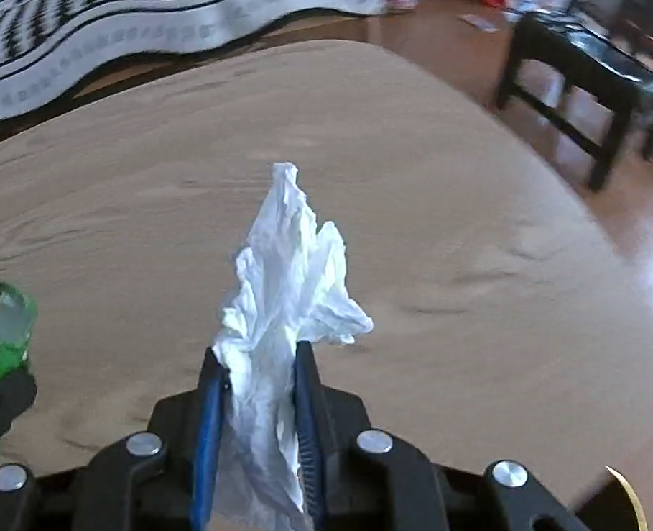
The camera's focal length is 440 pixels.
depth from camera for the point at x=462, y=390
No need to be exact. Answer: 22cm
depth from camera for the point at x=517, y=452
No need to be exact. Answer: 20cm
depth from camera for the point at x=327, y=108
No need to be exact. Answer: 39cm
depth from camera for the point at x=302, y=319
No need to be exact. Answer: 11cm
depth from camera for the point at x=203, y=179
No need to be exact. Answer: 33cm
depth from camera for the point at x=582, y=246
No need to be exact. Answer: 28cm
